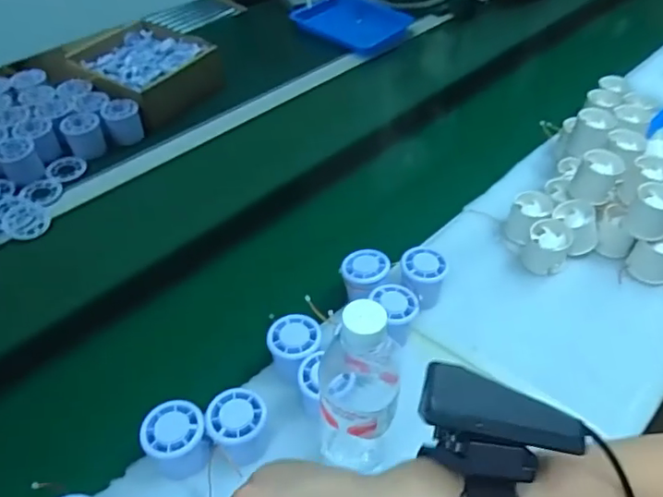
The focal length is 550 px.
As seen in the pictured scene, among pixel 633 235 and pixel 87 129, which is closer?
pixel 633 235

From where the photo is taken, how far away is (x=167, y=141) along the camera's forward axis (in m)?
0.950

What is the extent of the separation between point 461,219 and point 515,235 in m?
0.080

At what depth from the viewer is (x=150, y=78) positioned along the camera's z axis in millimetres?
974

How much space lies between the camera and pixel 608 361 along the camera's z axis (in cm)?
63.9

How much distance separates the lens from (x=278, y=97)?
110.0 cm

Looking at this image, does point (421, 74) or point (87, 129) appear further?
point (421, 74)

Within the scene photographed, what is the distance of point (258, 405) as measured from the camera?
1.729 feet

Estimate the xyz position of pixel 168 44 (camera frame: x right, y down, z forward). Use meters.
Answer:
(-0.307, -0.383, 1.077)

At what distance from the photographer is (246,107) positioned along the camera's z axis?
3.476 ft

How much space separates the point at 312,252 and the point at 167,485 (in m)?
0.578

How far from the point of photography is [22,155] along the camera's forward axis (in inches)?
32.99

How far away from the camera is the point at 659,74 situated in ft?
3.387

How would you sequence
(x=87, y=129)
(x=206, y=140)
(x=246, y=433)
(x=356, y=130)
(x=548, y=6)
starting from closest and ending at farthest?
(x=246, y=433) < (x=87, y=129) < (x=206, y=140) < (x=356, y=130) < (x=548, y=6)

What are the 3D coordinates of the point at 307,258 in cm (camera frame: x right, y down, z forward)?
(-4.3, 1.9, 102.5)

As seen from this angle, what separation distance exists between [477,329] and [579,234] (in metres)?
0.200

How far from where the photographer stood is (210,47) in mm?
1023

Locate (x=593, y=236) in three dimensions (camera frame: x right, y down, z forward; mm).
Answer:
(348, -15, 724)

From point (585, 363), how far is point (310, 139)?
73.7 cm

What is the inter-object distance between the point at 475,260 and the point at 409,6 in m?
0.747

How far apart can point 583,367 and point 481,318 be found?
12.9 cm

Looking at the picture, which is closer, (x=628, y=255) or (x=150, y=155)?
(x=628, y=255)

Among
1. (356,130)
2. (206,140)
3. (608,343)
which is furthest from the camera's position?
(356,130)
